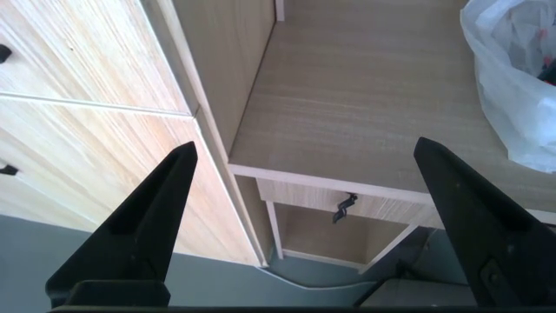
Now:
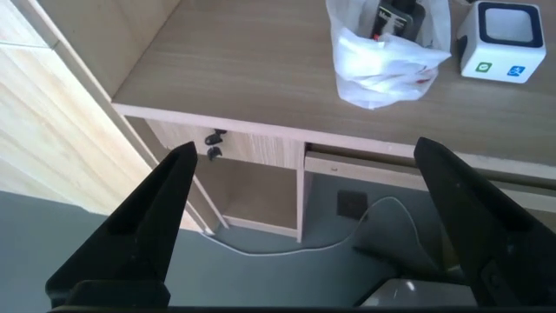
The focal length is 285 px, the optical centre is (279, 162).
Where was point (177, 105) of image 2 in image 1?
[312, 168]
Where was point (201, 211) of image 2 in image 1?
[263, 247]
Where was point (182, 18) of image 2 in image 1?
[281, 51]
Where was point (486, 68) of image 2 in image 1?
out of view
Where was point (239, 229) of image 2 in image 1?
[294, 260]
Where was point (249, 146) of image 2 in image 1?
[377, 206]
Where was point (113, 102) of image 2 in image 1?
[230, 162]
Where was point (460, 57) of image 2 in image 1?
out of view
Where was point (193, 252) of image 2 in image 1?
[246, 286]
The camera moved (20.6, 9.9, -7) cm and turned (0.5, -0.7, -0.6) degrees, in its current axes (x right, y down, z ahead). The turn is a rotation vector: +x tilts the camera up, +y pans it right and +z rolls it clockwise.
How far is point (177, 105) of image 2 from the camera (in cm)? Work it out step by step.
Same point in image 1: (312, 168)
Lens distortion: small
With the camera's turn undone = (312, 168) rotated by (-0.5, 0.7, 0.6) degrees = (315, 171)
Disparity in x = 315 − 177 = 138 px
Pixels from centre = 315 − 279 = 36 px
Depth = (focal length × move right − pixels from centre × move ahead) / disparity = (285 × 20.6 − 36 × (-7)) / 138 = (5871 − (-252)) / 138 = 6123 / 138 = 44.4 cm
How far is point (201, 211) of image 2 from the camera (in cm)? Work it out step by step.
Same point in image 1: (263, 247)
Lens distortion: small
With the camera's turn undone = (263, 247) rotated by (-0.5, 0.7, 0.6) degrees = (266, 250)
Disparity in x = 266 − 201 = 65 px
Pixels from centre = 266 − 279 = -13 px
Depth = (focal length × move right − pixels from centre × move ahead) / disparity = (285 × 20.6 − (-13) × (-7)) / 65 = (5871 − 91) / 65 = 5780 / 65 = 88.9 cm
